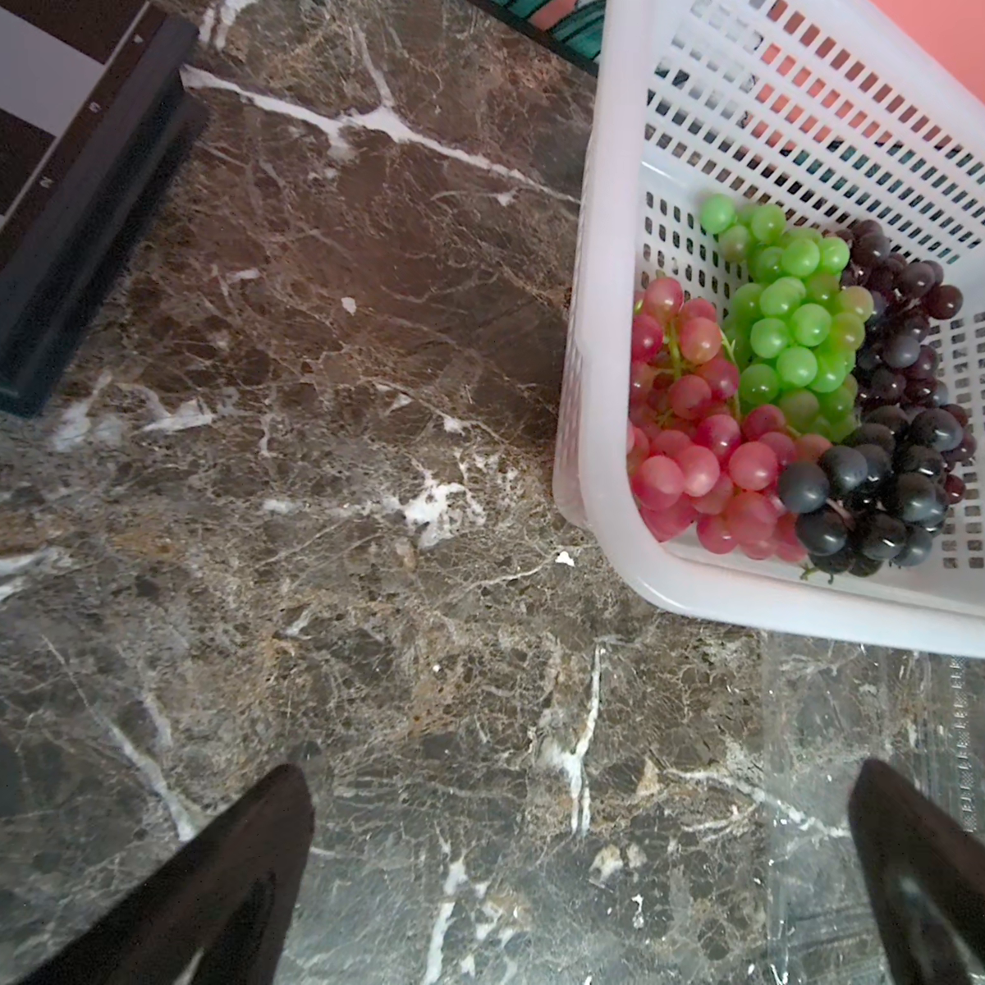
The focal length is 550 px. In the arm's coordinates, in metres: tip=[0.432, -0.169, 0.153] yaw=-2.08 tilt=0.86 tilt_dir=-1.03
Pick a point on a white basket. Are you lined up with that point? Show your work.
White basket: pixel (771, 100)
Spot straight below the gripper: (400, 703)
Offset right in the picture ≈ 0.154 m
Offset up in the picture ≈ 0.275 m
Picture right, in the arm's axes = (cos(yaw), sin(yaw)) = (cos(-2.08), sin(-2.08)) = (-0.487, -0.873)
Picture up, in the arm's axes = (-sin(yaw), cos(yaw)) = (0.873, -0.487)
Move = offset right × picture right + offset up × picture up = 0.154 × (-0.487, -0.873) + 0.275 × (0.873, -0.487) = (0.165, -0.268) m
New position = tip + move = (0.432, -0.169) + (0.165, -0.268) = (0.597, -0.437) m
Distance to move = √(0.165² + (-0.268)²) = 0.315 m
Lined up (within 0.02 m)? 0.315 ≥ 0.02, so no
